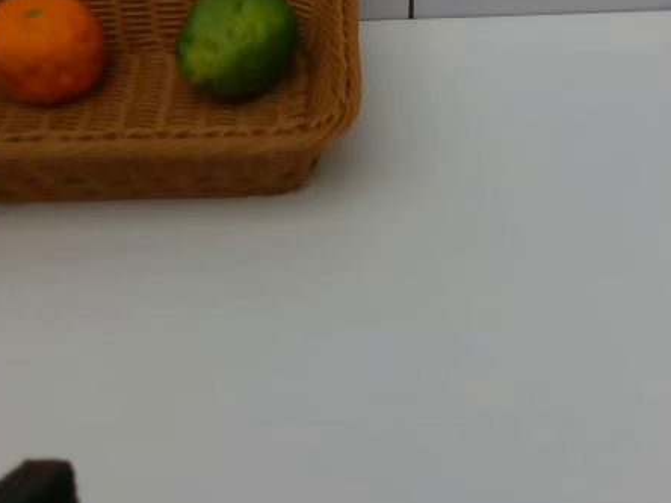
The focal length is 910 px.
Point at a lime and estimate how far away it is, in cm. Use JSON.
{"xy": [239, 33], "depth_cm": 55.9}
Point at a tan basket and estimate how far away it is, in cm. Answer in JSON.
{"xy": [145, 138], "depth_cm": 49.1}
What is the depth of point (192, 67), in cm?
56.3
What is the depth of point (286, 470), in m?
0.422
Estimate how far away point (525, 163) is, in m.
0.574
